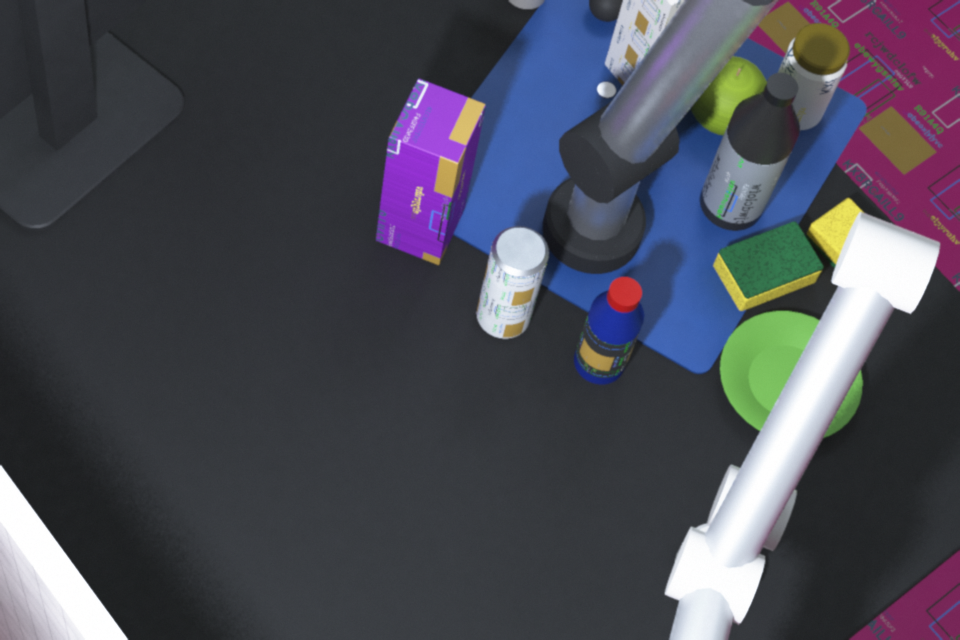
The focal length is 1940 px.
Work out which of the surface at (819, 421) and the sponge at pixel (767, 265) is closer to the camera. the surface at (819, 421)
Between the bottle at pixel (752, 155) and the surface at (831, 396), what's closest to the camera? the surface at (831, 396)
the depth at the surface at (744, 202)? 1.92 m
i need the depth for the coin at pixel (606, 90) 2.03 m
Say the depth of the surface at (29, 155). 1.91 m
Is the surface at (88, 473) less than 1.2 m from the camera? no
